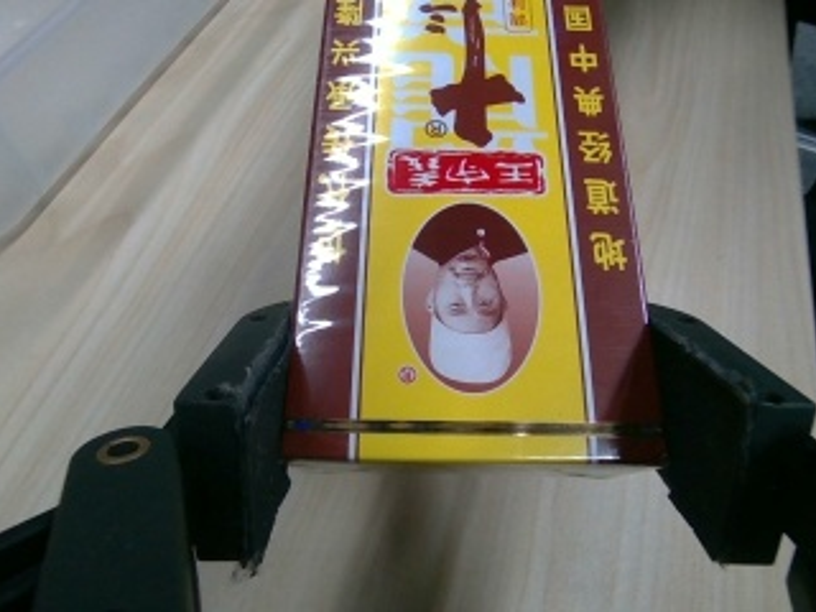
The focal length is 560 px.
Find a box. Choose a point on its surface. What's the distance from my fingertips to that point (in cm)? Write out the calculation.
Where the fingertips would meet: at (463, 343), depth ≈ 11.4 cm
Box: at (473, 350), depth ≈ 7.8 cm
Forward = object depth - fingertip depth = 7.8 - 11.4 = -3.6 cm
Right of the fingertips ≈ -0.2 cm
Down from the fingertips ≈ -0.1 cm
Total distance = sqrt(forward^2 + right^2 + down^2) = sqrt((-3.6)^2 + (-0.2)^2 + (-0.1)^2) = 3.6 cm
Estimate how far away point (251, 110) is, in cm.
21.7
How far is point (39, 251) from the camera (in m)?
0.173
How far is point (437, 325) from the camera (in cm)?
8.0
